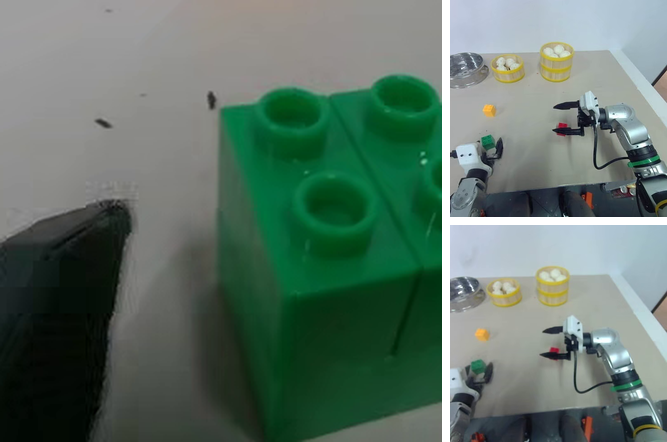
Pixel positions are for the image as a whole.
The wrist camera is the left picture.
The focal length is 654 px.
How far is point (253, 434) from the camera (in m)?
0.098
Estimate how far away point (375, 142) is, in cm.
9.6
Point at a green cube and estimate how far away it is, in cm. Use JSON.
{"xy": [370, 255], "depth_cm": 8.1}
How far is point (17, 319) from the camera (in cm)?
6.4
